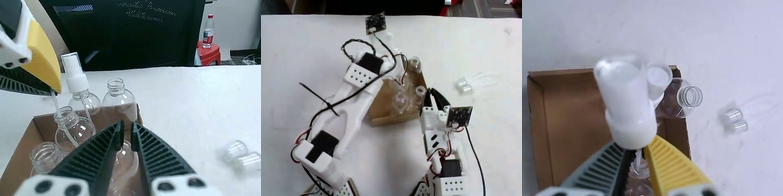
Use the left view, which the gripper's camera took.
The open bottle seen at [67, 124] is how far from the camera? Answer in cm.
about 17.8cm
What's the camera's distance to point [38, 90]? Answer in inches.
about 6.6in
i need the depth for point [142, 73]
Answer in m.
about 0.483m
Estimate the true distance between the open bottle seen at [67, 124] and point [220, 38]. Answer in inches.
about 91.7in
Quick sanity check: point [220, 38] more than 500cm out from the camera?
no
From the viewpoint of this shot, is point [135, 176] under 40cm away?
yes
